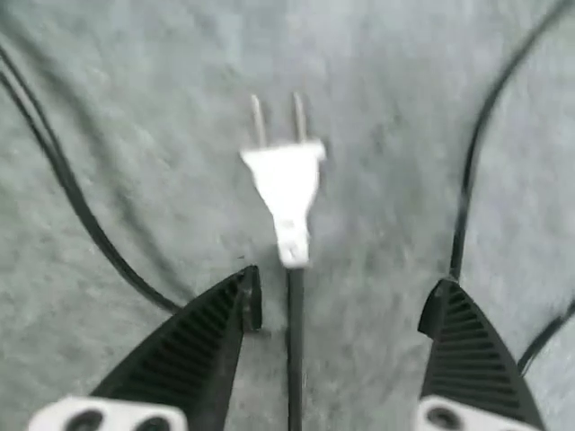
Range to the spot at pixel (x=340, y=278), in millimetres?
About 152 millimetres
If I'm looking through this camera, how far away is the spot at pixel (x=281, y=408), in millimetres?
About 162 millimetres
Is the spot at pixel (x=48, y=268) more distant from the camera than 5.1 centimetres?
Yes
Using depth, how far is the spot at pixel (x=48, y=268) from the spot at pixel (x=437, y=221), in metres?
About 0.135 metres
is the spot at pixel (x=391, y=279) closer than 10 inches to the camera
Yes
